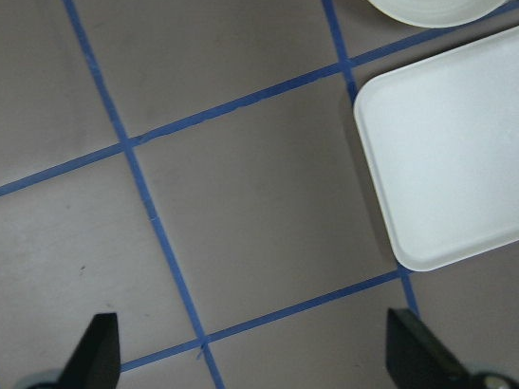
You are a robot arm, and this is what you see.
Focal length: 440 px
<question>How far must the end effector travel sideways and vertically to aim directly at the white tray at (x=437, y=119) in cm?</question>
<answer>right 21.9 cm, up 6.8 cm</answer>
<question>Question for the scene: gripper goes 80 cm ahead in its facing direction — is the white tray at (x=437, y=119) still beyond it? Reply YES or NO.</question>
<answer>NO</answer>
